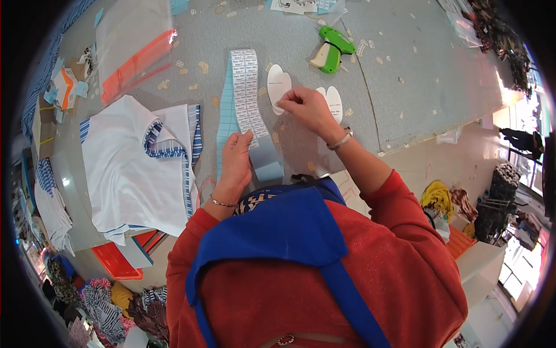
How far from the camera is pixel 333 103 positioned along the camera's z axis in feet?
1.30

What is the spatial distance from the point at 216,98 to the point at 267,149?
7.04 inches

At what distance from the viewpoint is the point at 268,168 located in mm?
386

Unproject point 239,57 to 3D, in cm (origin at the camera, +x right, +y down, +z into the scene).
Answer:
(-9.4, -24.9, 30.4)

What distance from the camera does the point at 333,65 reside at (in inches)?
13.64

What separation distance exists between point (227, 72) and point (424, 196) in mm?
1923

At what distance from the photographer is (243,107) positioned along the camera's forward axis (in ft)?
1.22

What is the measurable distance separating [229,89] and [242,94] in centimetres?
4.3

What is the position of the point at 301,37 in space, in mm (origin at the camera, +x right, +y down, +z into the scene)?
(42, -341, 336)

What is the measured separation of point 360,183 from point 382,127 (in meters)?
0.21

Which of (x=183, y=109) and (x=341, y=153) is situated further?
(x=183, y=109)

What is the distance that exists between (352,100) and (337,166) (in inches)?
7.00

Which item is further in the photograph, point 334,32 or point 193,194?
point 193,194

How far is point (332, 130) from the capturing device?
11.58 inches

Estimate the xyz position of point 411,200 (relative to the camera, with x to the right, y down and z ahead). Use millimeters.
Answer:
(231, 43, 264)

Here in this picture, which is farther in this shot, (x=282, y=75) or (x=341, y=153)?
(x=282, y=75)

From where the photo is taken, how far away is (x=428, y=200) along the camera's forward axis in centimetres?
141.3

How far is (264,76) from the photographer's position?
1.199 feet

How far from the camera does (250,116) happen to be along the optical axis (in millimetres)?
381

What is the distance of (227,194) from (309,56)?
36.0 cm

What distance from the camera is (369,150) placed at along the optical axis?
0.44m
